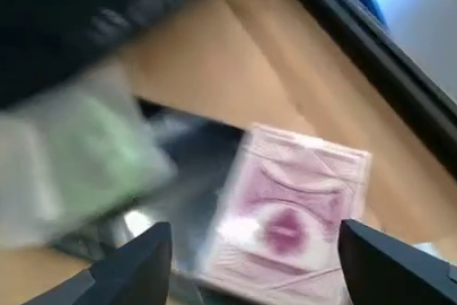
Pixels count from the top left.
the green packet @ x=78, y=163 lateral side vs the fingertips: left
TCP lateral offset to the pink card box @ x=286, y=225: right: 1.7cm
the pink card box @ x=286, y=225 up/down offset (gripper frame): down: 2.4cm
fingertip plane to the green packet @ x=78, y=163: 11.0cm
